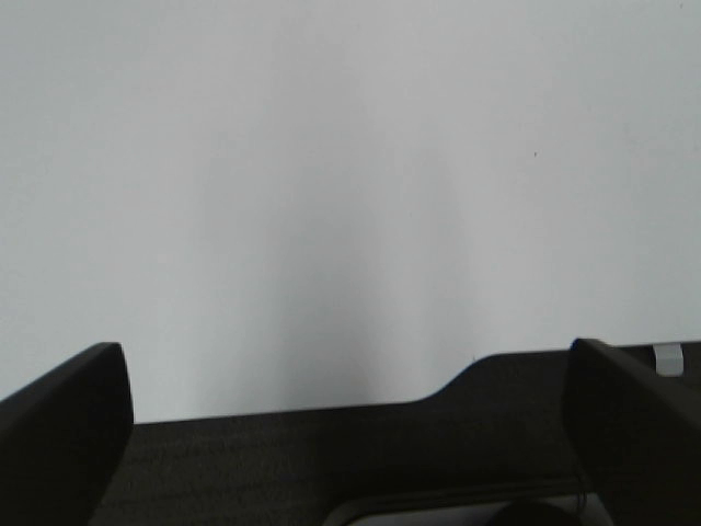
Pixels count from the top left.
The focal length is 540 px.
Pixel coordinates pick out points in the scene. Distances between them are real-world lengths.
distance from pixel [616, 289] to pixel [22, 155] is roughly 14.6 inches
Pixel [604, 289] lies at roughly 13.5 inches from the camera.
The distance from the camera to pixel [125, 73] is 13.5 inches.
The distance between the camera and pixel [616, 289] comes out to 13.5 inches.
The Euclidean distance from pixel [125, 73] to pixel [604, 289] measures 13.0 inches.
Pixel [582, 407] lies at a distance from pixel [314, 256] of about 8.9 inches.
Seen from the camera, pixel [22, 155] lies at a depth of 12.7 inches.
